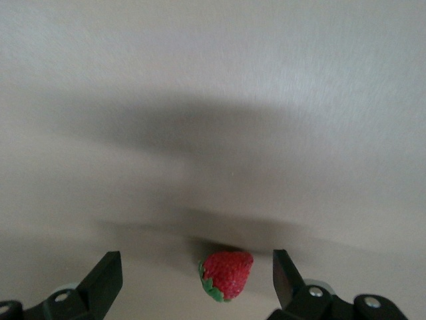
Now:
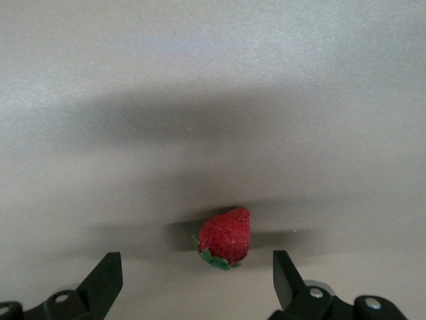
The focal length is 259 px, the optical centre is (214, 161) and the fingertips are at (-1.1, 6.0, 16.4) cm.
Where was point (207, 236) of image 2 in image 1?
[214, 267]
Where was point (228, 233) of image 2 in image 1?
[233, 272]
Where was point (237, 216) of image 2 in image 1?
[243, 259]
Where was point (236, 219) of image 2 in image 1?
[242, 262]
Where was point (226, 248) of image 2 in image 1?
[227, 285]
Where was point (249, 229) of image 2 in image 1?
[248, 273]
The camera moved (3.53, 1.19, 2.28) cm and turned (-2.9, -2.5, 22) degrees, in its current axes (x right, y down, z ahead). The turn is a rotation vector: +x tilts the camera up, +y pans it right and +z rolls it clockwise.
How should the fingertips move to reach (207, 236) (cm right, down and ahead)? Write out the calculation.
In image 1: (214, 267)
Lens distortion: small
With the camera's turn undone = (214, 267) rotated by (2.9, 2.5, -22) degrees = (262, 243)
Parallax in x = 262 - 207 = 55 px
Pixels from centre = 262 - 214 = 48 px
Depth = (focal length * move right - pixels from centre * move ahead) / parallax = (259 * 3.53 - 48 * 2.28) / 55 = (914.27 - 109.44) / 55 = 804.83 / 55 = 14.6 cm
Right of the camera = (x - centre x) * depth / focal length = (207 - 214) * 14.6 / 259 = -0.4 cm
Down from the camera = (y - centre y) * depth / focal length = (236 - 161) * 14.6 / 259 = 4.2 cm
Offset = (right, down, depth) - fingertips = (-0.4, 4.2, 14.6) - (-1.1, 6.0, 16.4) = (0.7, -1.8, -1.8) cm
Between the fingers? no
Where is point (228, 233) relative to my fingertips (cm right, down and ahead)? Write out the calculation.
In image 1: (233, 272)
Lens distortion: small
With the camera's turn undone = (233, 272) rotated by (2.9, 2.5, -22) degrees = (281, 241)
Parallax in x = 281 - 228 = 53 px
Pixels from centre = 281 - 214 = 67 px
Depth = (focal length * move right - pixels from centre * move ahead) / parallax = (259 * 3.53 - 67 * 2.28) / 53 = (914.27 - 152.76) / 53 = 761.51 / 53 = 14.4 cm
Right of the camera = (x - centre x) * depth / focal length = (228 - 214) * 14.4 / 259 = 0.8 cm
Down from the camera = (y - centre y) * depth / focal length = (233 - 161) * 14.4 / 259 = 4.0 cm
Offset = (right, down, depth) - fingertips = (0.8, 4.0, 14.4) - (-1.1, 6.0, 16.4) = (1.9, -2.0, -2.0) cm
Between the fingers? no
